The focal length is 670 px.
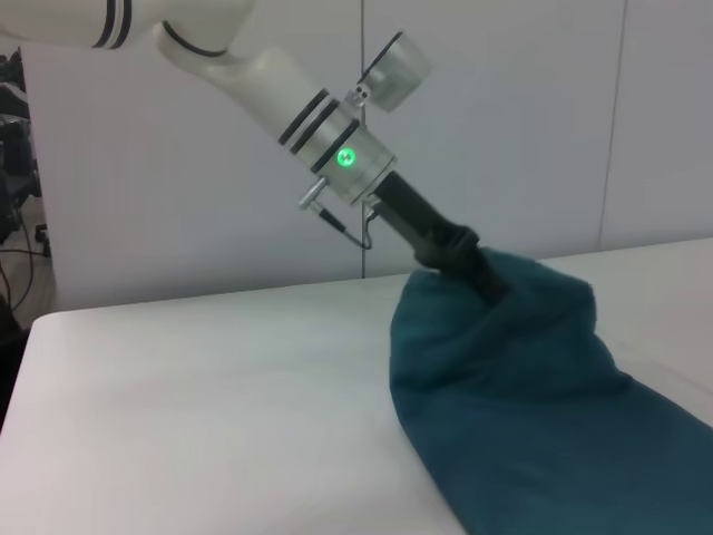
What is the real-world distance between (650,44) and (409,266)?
0.475 m

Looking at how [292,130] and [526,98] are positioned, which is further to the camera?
[526,98]

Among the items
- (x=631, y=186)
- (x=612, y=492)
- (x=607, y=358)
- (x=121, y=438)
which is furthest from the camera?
(x=631, y=186)

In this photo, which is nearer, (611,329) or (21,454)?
(21,454)

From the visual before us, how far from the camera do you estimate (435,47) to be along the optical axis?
0.899 metres

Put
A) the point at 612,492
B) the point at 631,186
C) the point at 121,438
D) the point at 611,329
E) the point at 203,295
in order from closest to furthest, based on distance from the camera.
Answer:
the point at 612,492 < the point at 121,438 < the point at 611,329 < the point at 203,295 < the point at 631,186

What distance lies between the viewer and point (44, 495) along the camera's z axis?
1.575 feet

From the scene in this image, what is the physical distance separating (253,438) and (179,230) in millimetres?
404

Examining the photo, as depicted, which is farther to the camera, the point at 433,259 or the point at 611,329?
the point at 611,329

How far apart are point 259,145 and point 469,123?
11.70 inches

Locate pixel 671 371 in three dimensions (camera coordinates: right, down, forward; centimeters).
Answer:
(29.6, 9.8, 65.4)

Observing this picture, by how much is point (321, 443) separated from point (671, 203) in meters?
0.797

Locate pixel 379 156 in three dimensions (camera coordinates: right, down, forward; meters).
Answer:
(0.014, -0.098, 0.586)

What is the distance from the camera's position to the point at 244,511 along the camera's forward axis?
462mm

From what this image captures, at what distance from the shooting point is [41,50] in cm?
77.0

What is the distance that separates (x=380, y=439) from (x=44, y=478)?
253 millimetres

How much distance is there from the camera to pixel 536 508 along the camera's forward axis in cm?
44.9

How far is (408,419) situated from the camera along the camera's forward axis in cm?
56.2

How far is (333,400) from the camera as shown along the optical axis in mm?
609

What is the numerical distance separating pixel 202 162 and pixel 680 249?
0.743m

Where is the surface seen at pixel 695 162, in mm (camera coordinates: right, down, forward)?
(524, -170, 1075)

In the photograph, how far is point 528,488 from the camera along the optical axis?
47.1 centimetres

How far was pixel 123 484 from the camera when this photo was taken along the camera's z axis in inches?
19.36
